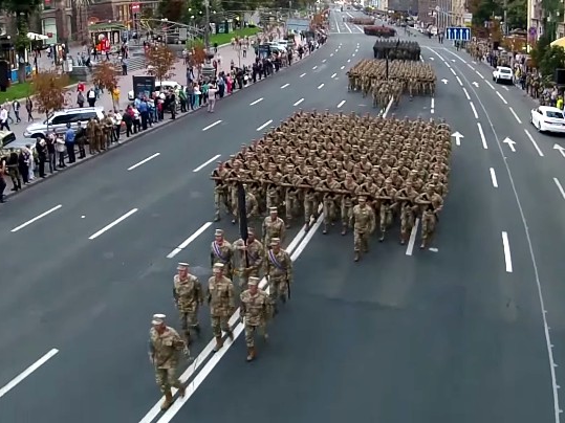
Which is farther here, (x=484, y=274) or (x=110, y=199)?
(x=110, y=199)

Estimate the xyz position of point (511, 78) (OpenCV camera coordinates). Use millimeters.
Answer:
(16754, -9800, 61013)

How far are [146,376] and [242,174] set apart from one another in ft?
31.1

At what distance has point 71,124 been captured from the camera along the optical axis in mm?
35413

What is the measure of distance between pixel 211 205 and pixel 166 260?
5121mm

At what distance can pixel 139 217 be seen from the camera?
937 inches

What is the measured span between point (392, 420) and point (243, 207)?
815cm

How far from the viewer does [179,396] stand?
1313 cm

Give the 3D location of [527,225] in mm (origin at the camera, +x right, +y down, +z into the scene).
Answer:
(6768, 390, 22965)

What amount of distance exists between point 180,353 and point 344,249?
8623 mm

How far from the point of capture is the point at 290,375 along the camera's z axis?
45.7 feet

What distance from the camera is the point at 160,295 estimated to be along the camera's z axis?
1764 centimetres

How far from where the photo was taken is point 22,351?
14.9 meters

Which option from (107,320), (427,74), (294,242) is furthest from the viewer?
(427,74)

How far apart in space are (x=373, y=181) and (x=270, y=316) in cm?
719

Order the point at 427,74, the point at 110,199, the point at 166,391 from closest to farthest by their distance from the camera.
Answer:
1. the point at 166,391
2. the point at 110,199
3. the point at 427,74

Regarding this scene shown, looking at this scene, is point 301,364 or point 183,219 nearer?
point 301,364

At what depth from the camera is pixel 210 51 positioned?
77834 millimetres

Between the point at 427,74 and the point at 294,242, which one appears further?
the point at 427,74

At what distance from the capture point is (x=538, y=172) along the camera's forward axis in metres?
30.1

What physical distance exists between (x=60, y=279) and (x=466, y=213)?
38.6 feet

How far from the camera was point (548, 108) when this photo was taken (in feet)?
130

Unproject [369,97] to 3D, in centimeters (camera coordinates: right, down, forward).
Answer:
(515, -673, 4919)
